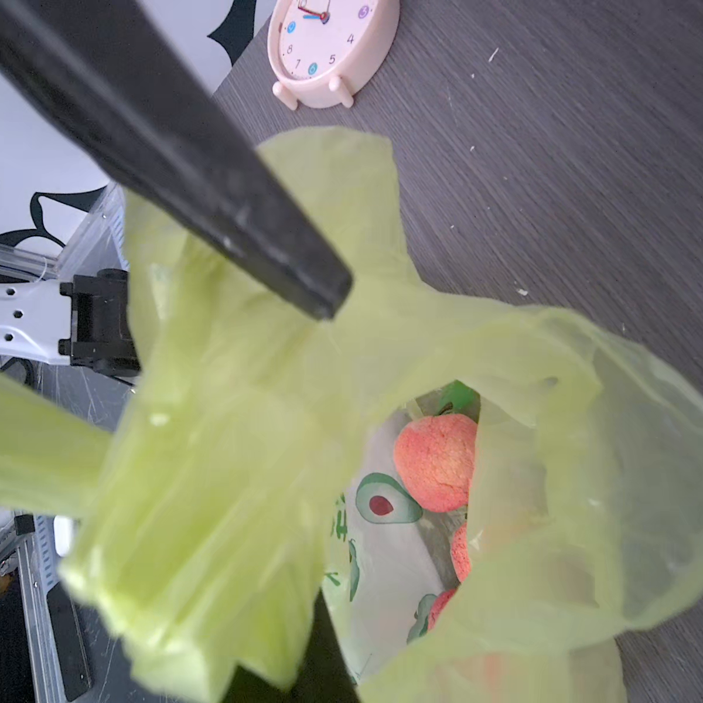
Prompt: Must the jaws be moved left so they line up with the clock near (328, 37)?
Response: nope

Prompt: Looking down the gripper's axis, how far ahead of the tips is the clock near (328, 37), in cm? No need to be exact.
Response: Projected onto the approach axis, the distance from the fingertips to the clock near (328, 37) comes to 37 cm.

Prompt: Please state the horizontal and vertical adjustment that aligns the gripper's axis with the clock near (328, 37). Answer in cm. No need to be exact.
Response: The alignment correction needed for the clock near (328, 37) in the end effector's frame is 2 cm right and 17 cm up.

